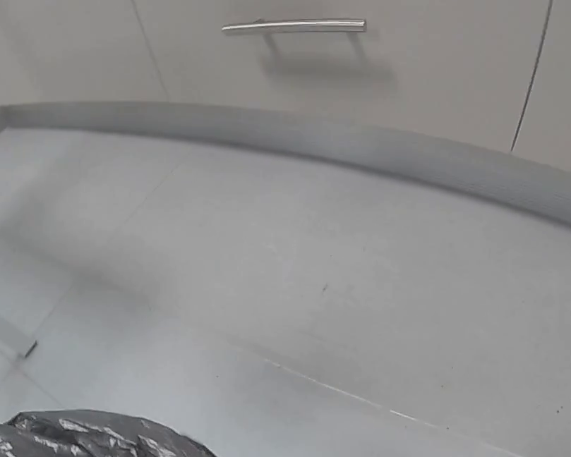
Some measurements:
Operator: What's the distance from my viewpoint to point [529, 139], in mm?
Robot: 309
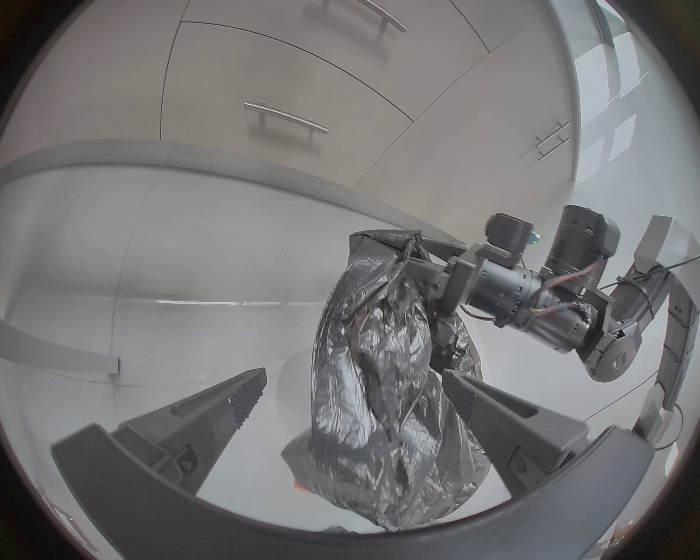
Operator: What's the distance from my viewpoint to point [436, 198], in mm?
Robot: 553
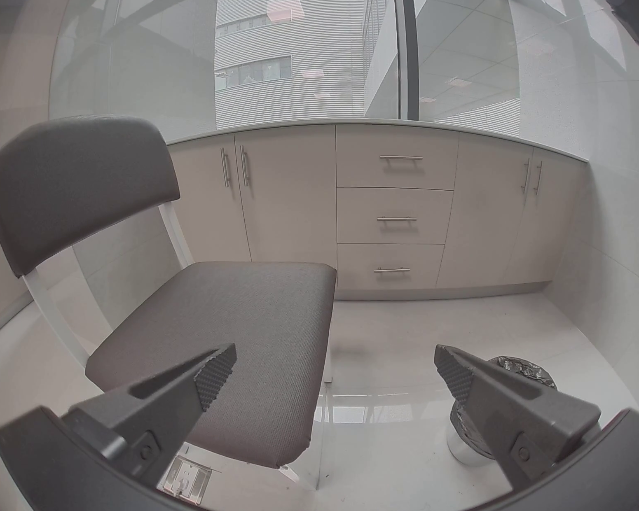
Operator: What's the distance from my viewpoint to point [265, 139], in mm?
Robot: 670
